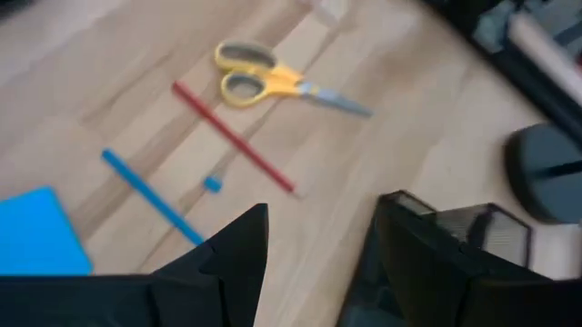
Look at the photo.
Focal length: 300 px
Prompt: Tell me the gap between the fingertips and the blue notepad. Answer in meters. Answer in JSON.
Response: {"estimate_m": 0.229}

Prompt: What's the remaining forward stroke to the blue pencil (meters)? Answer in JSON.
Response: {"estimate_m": 0.146}

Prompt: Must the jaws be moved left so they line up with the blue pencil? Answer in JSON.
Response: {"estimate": true}

